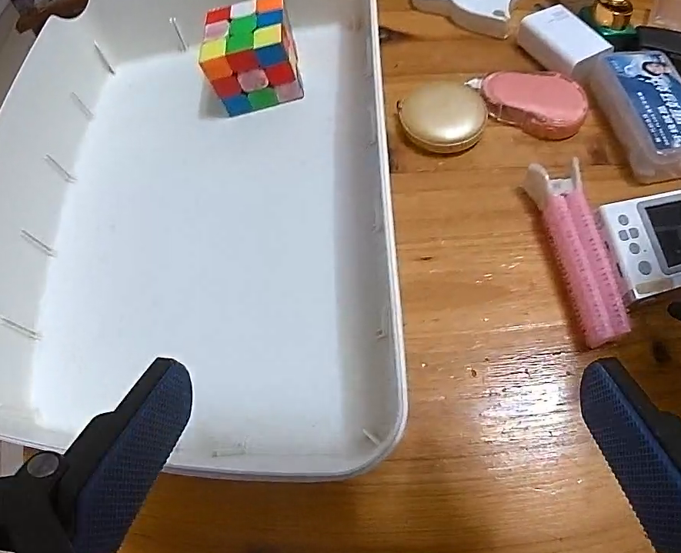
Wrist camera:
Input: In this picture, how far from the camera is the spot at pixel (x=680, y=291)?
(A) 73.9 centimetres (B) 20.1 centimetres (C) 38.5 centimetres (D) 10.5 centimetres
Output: (B)
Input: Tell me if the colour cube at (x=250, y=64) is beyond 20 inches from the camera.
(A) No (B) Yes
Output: (A)
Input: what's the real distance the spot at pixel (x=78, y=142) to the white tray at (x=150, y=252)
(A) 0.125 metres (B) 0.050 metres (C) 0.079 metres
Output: (A)
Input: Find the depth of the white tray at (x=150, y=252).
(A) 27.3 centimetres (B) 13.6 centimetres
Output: (A)
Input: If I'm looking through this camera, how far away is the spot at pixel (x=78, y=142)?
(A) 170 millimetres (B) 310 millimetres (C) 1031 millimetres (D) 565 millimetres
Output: (B)
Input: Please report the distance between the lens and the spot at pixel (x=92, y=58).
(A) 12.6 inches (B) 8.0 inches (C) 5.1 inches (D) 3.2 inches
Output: (A)
